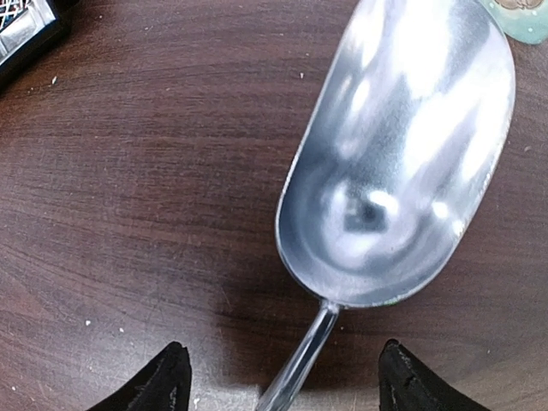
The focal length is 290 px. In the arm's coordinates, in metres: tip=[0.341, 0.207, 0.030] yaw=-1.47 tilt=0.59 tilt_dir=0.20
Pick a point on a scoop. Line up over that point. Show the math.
Scoop: at (396, 158)
Spot straight below the gripper: (286, 342)
Error right in the picture ≈ 0.040 m
Error up in the picture ≈ 0.066 m
Picture right, in the arm's axes = (cos(yaw), sin(yaw)) = (cos(-1.47), sin(-1.47)) = (0.101, -0.995)
Picture up, in the arm's axes = (-sin(yaw), cos(yaw)) = (0.995, 0.101)
Move = error right * picture right + error up * picture up = 0.040 * (0.101, -0.995) + 0.066 * (0.995, 0.101) = (0.070, -0.033) m
Target = tip + move = (0.341, 0.207) + (0.070, -0.033) = (0.411, 0.174) m
Distance to move = sqrt(0.070^2 + (-0.033)^2) = 0.077 m
Lined up to begin with (within 0.02 m)? 0.077 >= 0.02, so no
